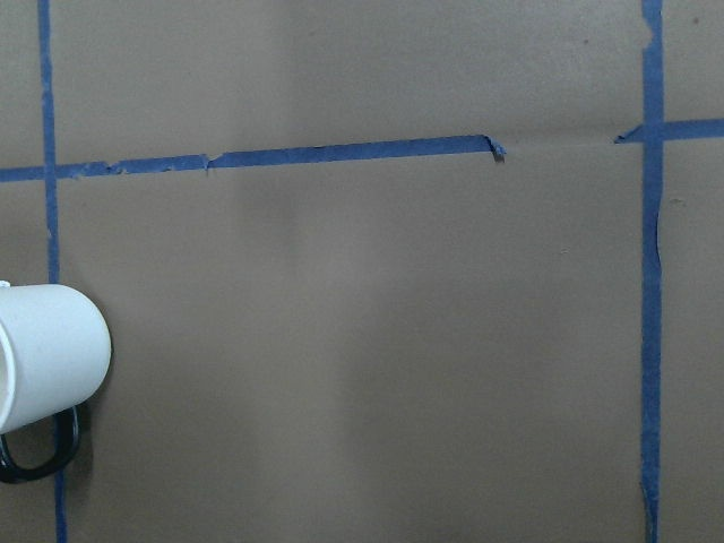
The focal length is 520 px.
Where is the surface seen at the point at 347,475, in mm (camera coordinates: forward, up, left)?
(332, -131, 10)

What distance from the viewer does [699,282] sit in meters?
0.282

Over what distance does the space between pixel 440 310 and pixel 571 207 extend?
95mm

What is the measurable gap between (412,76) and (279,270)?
14.6 cm

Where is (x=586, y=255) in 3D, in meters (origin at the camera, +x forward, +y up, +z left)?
(0.294, 0.008, -0.126)

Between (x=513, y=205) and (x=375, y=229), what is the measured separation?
0.083 meters

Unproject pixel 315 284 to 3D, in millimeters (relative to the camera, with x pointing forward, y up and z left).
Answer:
(333, -9, 31)

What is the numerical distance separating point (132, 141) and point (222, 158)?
0.227 feet

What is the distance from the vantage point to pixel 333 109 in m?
0.326

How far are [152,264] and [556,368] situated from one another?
270 mm

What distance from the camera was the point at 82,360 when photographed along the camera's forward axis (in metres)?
0.350

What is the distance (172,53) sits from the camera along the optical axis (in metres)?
0.351

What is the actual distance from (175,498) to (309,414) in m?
0.118

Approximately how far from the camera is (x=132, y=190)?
0.362 m

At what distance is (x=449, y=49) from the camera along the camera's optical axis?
308 mm

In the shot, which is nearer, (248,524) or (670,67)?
(670,67)

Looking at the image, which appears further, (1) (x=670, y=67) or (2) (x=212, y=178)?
(2) (x=212, y=178)

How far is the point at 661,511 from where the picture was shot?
11.41 inches

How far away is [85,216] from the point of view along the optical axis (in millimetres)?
371

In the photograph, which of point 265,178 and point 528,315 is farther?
point 265,178

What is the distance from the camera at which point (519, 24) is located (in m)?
0.299
